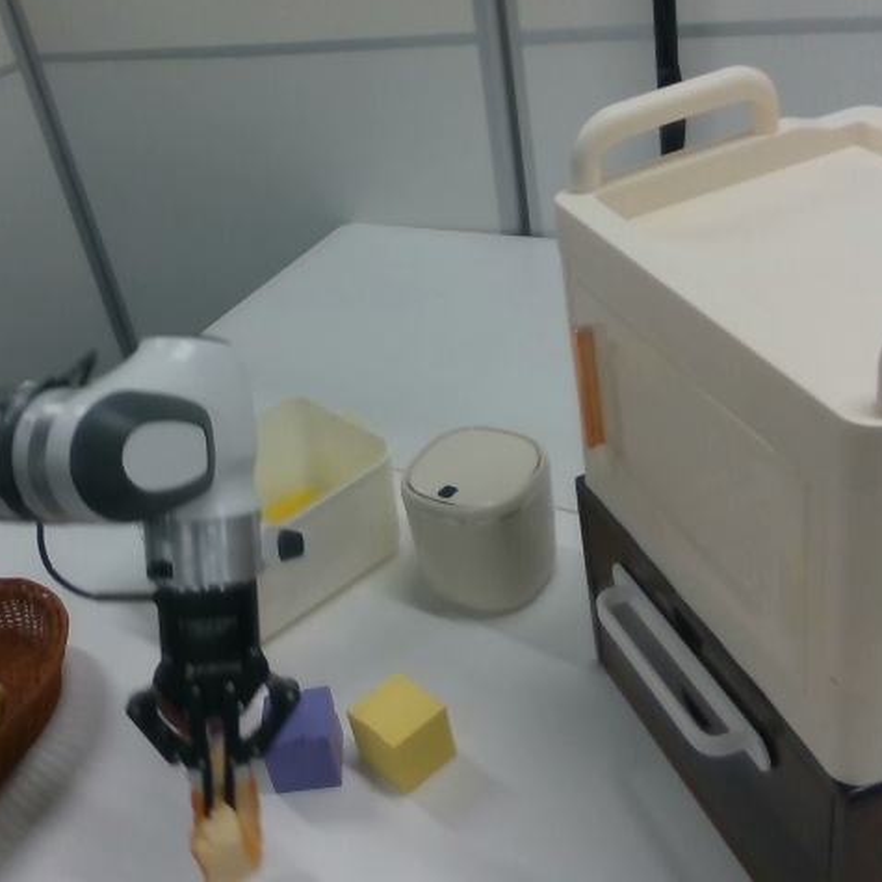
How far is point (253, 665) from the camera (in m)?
0.830
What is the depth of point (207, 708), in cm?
83.0
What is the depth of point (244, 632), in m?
0.811
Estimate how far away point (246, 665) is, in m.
0.829
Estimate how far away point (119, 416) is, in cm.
71.2
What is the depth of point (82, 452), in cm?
70.3
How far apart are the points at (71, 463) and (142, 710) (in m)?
0.222
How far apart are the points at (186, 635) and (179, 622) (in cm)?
1.1
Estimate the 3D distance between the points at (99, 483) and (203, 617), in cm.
14.6
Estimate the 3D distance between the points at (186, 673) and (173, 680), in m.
0.011
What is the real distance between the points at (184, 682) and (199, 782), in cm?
7.8
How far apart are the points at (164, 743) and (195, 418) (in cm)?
25.2
